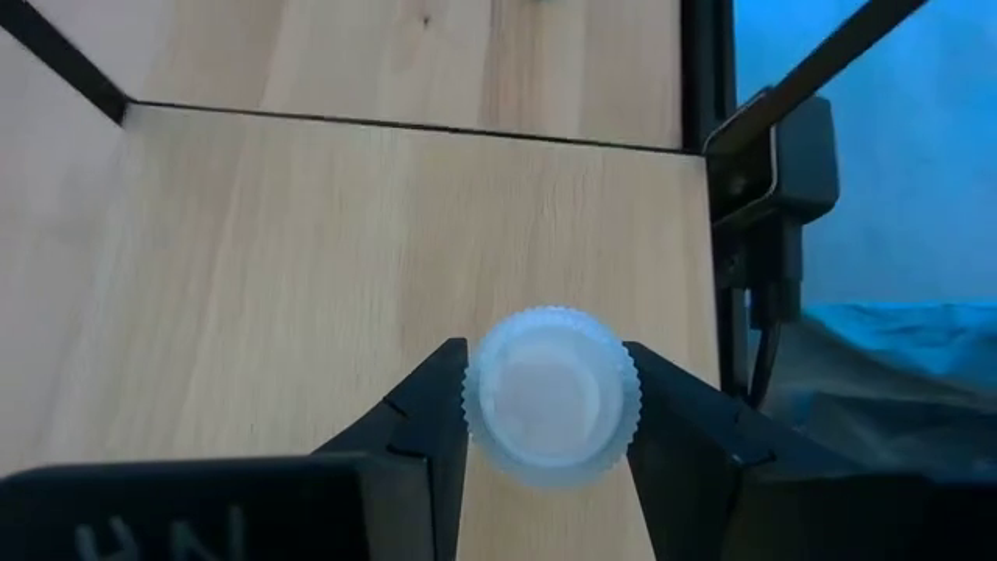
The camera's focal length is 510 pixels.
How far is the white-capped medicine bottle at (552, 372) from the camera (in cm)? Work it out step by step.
Physical span ≈ 3.3 cm
Edge pixels: (552, 306), (552, 485)
Span in the image = 485 - 306 = 179 px
Depth = focal length * physical span / span in the image = 510 * 3.3 / 179 = 9.4 cm
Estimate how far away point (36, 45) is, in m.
0.129
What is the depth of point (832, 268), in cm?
120.6
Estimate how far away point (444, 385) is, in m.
0.082
